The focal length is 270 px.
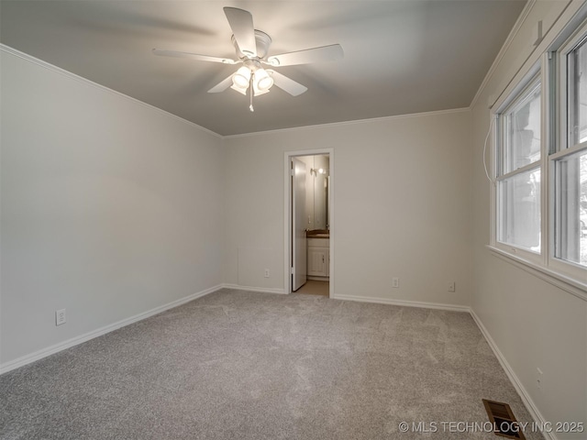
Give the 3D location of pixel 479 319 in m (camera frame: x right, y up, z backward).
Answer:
(2.00, -1.07, -2.93)

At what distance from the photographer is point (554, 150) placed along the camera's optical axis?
1482 millimetres

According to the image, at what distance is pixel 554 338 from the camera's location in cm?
139

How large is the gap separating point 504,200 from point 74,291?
396cm

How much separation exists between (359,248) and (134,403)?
2.96m

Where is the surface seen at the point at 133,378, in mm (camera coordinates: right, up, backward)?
(-1181, -1168, -2012)

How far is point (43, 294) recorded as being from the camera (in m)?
2.31

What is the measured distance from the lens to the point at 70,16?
5.89 ft

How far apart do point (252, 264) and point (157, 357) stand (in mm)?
2221

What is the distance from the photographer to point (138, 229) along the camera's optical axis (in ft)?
10.3

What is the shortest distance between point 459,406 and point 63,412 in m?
2.44

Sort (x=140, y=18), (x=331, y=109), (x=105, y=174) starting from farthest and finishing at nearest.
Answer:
(x=331, y=109), (x=105, y=174), (x=140, y=18)

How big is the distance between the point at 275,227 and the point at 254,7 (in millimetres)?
2956

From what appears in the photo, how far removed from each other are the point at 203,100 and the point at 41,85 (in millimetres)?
1375

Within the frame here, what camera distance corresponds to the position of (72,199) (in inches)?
99.0

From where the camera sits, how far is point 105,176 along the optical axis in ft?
9.14

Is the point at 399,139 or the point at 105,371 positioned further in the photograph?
the point at 399,139

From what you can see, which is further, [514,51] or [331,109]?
[331,109]

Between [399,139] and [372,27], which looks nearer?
[372,27]

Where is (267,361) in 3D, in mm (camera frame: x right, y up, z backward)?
(-215, -1166, -2242)

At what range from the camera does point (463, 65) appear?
2369 millimetres

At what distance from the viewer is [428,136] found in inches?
138

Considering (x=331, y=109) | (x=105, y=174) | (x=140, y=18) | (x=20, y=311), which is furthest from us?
(x=331, y=109)
